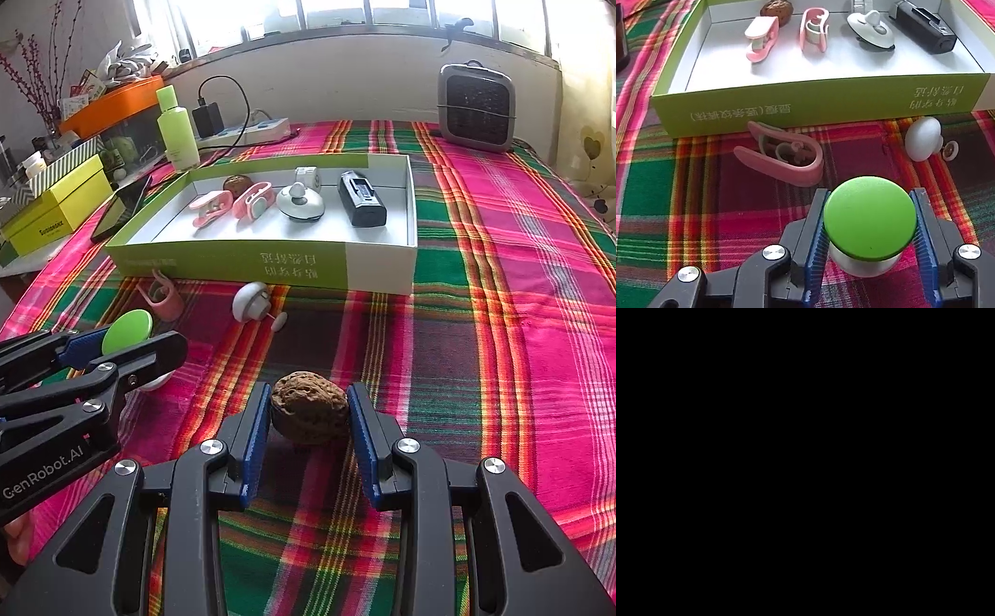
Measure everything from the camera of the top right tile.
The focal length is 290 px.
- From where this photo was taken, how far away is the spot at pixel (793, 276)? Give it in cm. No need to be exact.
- About 8 cm.
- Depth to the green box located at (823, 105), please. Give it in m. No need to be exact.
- I'd estimate 0.16 m.
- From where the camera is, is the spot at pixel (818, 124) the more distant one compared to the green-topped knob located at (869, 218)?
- yes
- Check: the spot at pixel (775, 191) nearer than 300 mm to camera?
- yes
